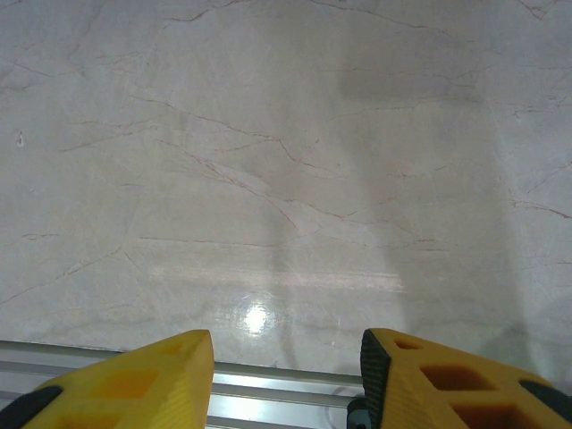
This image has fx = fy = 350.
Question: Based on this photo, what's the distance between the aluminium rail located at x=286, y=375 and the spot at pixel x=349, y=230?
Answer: About 12 cm.

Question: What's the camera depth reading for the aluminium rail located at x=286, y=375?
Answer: About 25 cm.

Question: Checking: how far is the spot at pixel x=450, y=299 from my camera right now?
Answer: About 22 cm.

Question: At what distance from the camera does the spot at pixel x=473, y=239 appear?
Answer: About 21 cm.

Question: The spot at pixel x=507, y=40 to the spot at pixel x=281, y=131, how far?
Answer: About 13 cm.

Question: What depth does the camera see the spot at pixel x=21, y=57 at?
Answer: About 24 cm.

